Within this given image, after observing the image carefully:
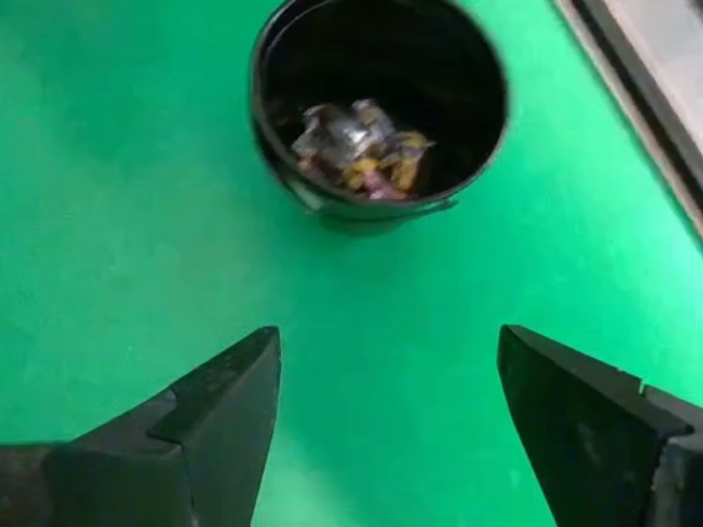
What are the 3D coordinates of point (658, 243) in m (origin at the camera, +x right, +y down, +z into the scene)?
(0.251, -0.016, 0.386)

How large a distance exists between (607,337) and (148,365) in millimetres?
336

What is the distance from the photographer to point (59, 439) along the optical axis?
1.010 ft

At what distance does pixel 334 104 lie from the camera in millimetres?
357

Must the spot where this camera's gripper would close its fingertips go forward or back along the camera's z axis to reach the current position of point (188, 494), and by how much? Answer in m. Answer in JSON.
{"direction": "back", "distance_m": 0.050}

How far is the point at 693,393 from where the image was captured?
35.8 cm

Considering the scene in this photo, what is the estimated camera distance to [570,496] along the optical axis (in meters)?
0.080

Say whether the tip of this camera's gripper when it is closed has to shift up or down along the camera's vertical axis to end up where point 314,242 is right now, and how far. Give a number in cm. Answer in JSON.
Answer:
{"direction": "up", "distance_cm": 3.4}

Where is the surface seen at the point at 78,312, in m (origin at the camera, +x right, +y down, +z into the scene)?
(-0.189, 0.034, 0.328)

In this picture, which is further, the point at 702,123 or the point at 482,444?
the point at 702,123

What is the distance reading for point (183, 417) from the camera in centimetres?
6.4

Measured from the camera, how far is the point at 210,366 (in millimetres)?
83

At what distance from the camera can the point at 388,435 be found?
32.9 centimetres

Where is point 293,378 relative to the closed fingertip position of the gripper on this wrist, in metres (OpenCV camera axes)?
(-0.051, 0.061, 0.223)

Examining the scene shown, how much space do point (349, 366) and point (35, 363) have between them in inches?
8.31

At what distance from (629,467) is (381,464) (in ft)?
0.924

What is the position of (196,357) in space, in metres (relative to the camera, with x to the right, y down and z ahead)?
(-0.107, 0.065, 0.329)

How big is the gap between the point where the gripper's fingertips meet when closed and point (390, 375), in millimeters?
239

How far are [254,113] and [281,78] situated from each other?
6.4cm

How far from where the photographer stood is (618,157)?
402 mm

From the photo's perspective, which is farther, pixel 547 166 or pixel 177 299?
pixel 547 166

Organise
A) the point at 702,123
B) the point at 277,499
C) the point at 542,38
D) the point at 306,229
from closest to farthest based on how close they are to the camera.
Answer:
the point at 277,499 < the point at 306,229 < the point at 542,38 < the point at 702,123

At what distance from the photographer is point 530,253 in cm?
37.2

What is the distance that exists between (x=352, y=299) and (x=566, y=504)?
10.68 inches

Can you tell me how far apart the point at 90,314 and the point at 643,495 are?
0.345 m

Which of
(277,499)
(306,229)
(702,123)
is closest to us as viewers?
(277,499)
